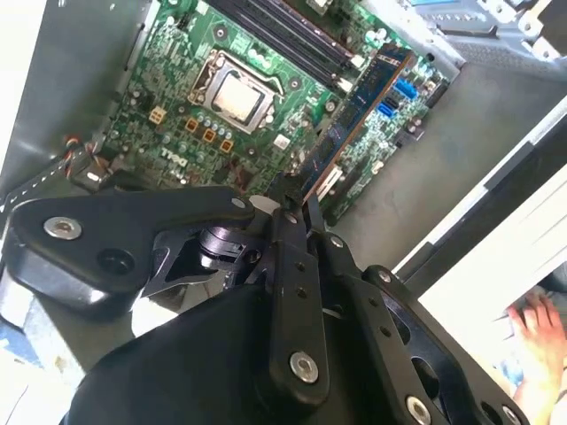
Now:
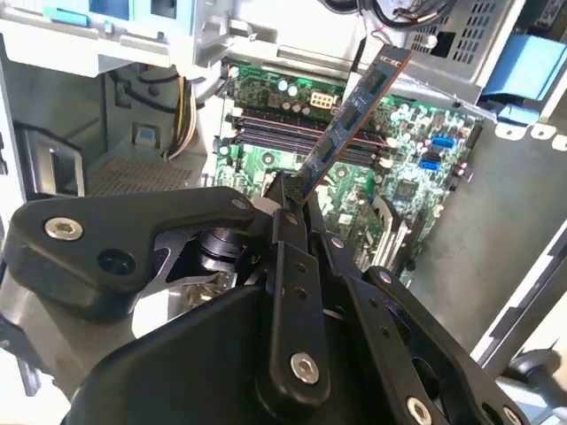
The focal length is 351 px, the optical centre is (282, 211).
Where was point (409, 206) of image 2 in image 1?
[351, 152]
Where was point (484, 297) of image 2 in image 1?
[399, 248]
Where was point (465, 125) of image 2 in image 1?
[432, 79]
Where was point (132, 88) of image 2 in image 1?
out of view
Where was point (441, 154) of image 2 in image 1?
[400, 104]
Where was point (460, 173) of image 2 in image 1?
[411, 130]
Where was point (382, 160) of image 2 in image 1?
[341, 81]
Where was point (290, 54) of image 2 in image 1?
out of view
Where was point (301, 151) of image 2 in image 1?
[261, 37]
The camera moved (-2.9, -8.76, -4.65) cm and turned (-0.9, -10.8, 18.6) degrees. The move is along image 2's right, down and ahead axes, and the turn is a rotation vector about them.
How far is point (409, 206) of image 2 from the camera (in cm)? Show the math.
Match in image 1: (351, 152)
Lens distortion: small
Corrected for the turn = (351, 152) rotated by (0.9, 10.8, -18.6) degrees = (397, 112)
Shift in y = 112 − 206 = -94 px
Pixels from centre = 112 − 211 = -99 px
Depth = (focal length × move down − pixels from centre × move ahead) / shift = (351 × (-8.76) − (-99) × (-4.65)) / (-94) = (-3074.76 − 460.35) / (-94) = -3535.11 / (-94) = 37.6 cm
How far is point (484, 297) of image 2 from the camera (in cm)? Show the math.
Match in image 1: (399, 248)
Lens distortion: small
Corrected for the turn = (399, 248) rotated by (0.9, 10.8, -18.6) degrees = (483, 192)
Shift in y = 192 − 297 = -105 px
Pixels from centre = 192 − 211 = -19 px
Depth = (focal length × move down − pixels from centre × move ahead) / shift = (351 × (-8.76) − (-19) × (-4.65)) / (-105) = (-3074.76 − 88.35) / (-105) = -3163.11 / (-105) = 30.1 cm
